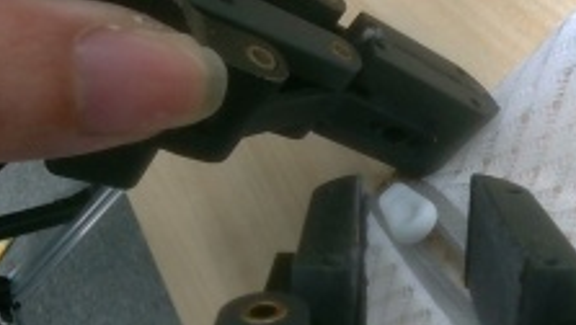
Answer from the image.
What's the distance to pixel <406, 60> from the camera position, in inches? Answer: 4.5
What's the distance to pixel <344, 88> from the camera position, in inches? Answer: 4.4
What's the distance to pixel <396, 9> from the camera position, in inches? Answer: 6.6
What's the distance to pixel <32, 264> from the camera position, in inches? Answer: 49.2
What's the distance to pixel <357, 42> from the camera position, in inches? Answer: 3.8
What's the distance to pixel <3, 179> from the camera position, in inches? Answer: 58.5
